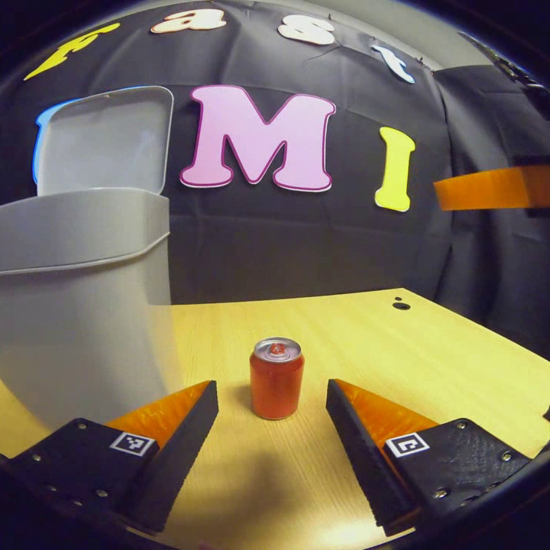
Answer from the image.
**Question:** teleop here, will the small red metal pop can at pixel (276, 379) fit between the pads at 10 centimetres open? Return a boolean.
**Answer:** true

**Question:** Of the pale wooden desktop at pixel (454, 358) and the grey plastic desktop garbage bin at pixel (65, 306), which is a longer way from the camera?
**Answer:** the pale wooden desktop

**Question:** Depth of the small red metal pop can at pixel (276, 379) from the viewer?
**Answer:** 25.8 centimetres

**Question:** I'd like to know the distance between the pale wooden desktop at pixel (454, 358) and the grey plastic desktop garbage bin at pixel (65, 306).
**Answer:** 61.3 centimetres

